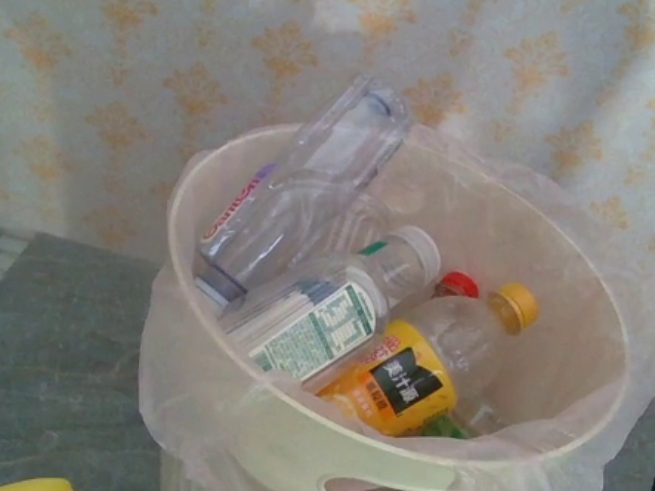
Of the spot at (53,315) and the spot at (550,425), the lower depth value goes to the spot at (550,425).
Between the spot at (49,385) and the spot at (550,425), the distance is 17.8 in.
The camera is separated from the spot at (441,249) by 17.7 in.
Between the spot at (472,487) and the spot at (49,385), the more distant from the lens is the spot at (49,385).
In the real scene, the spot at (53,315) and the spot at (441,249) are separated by 15.5 in, point to point.
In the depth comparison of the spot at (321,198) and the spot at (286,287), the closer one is the spot at (286,287).
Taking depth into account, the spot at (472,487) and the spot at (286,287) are 5.5 in apart.
